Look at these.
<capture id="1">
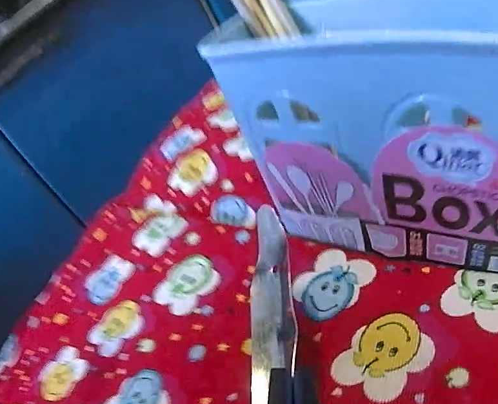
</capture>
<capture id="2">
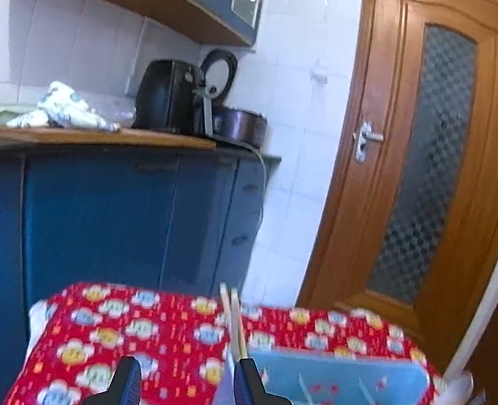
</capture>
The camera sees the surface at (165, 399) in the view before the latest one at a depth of 17.5 cm.
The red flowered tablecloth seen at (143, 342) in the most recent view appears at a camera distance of 36.2 cm.
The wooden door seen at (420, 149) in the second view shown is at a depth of 135.6 cm.
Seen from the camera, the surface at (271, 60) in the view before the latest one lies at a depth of 13.9 cm.
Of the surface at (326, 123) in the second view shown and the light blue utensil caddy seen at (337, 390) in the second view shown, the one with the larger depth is the surface at (326, 123) in the second view shown.
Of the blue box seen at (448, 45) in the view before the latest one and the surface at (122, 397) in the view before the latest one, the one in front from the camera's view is the blue box seen at (448, 45) in the view before the latest one.
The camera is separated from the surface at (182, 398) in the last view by 29.1 cm.
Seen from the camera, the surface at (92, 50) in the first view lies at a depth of 55.3 cm.
